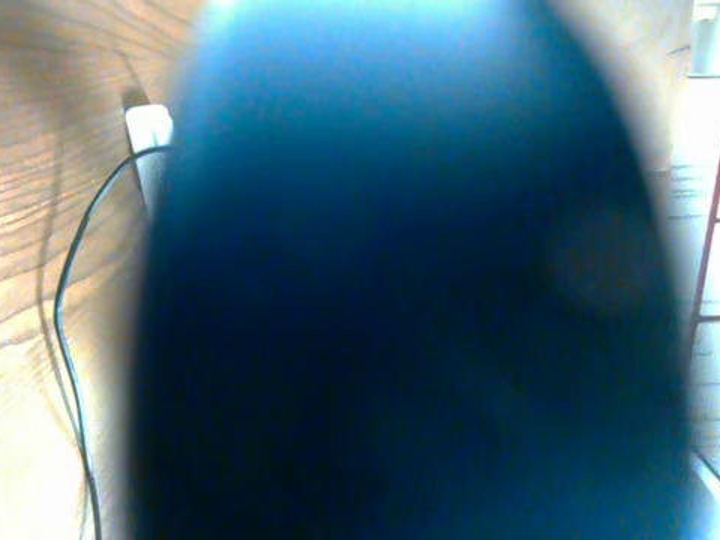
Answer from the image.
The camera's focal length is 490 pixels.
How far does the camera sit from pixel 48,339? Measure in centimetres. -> Its depth is about 33.9 centimetres.
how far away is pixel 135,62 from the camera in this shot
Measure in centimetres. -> 50.8 centimetres from the camera.
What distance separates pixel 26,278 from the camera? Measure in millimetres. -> Somewhere near 321 millimetres.
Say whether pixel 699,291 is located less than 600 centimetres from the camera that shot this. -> Yep
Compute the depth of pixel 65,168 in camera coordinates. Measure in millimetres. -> 373 millimetres.
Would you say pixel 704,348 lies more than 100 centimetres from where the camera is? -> Yep
